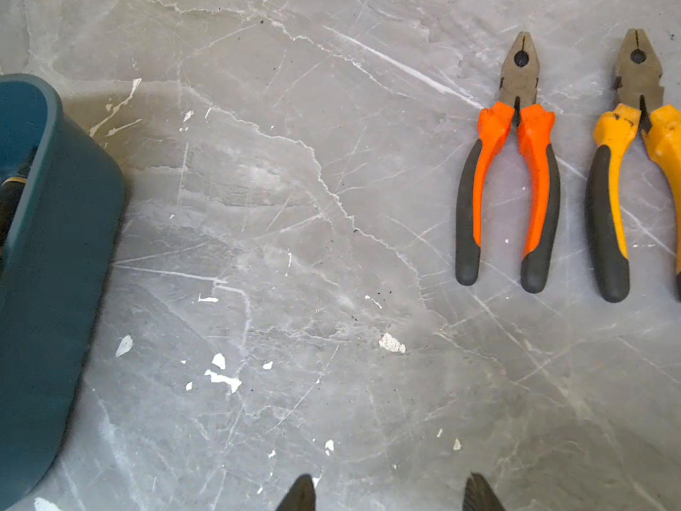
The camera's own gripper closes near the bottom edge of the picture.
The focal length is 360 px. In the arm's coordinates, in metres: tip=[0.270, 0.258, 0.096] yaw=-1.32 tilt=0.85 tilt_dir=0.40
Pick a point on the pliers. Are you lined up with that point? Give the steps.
Pliers: at (665, 123)
Going straight down, the gripper lands at: (414, 470)
Error right in the image ≈ 0.142 m
Error up in the image ≈ 0.164 m
Image right, in the arm's axes = (cos(yaw), sin(yaw)) = (cos(-1.32), sin(-1.32)) = (0.248, -0.969)
Image up, in the arm's axes = (-sin(yaw), cos(yaw)) = (0.969, 0.248)
Move = error right × image right + error up × image up = 0.142 × (0.248, -0.969) + 0.164 × (0.969, 0.248) = (0.194, -0.097) m
Goal = tip + move = (0.270, 0.258) + (0.194, -0.097) = (0.464, 0.161) m
Length of the move = √(0.194² + (-0.097)²) = 0.217 m
Lined up (within 0.02 m)? 0.217 ≥ 0.02, so no
